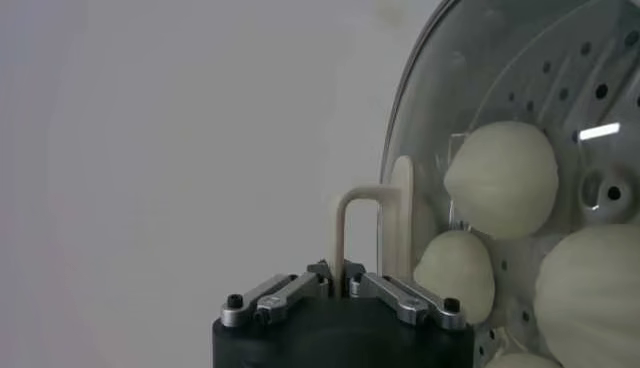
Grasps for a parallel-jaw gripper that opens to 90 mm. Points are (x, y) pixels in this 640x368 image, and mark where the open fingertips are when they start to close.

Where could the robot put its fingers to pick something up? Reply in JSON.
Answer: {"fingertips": [[483, 240], [492, 114]]}

